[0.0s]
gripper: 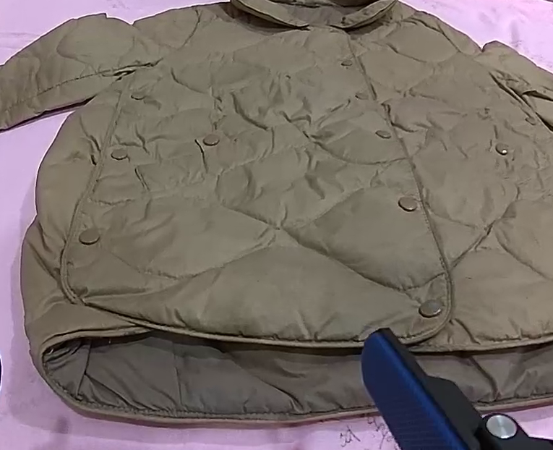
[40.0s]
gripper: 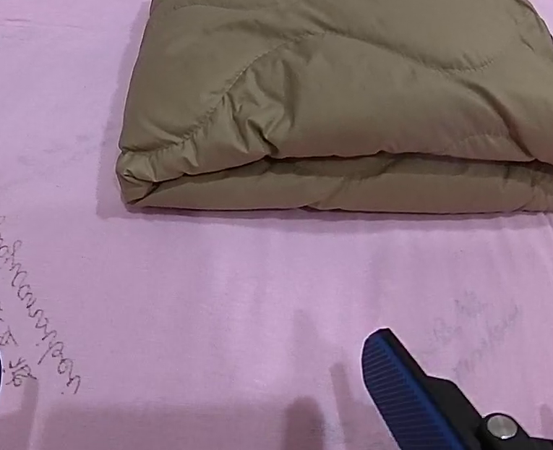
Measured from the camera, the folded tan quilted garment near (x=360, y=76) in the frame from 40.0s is 16.4 cm away.
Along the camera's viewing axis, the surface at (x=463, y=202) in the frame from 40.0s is 18.8 cm out.
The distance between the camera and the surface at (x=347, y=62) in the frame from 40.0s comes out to 16.7 cm.
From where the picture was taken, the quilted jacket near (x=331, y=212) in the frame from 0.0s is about 28.4 cm away.
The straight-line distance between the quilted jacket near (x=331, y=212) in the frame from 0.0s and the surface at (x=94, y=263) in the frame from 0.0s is 14.9 cm.
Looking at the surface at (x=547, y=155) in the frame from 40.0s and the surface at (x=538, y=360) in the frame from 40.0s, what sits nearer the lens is the surface at (x=538, y=360) in the frame from 40.0s.
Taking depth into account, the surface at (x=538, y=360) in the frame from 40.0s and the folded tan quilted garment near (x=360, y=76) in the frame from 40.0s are 13.0 cm apart.
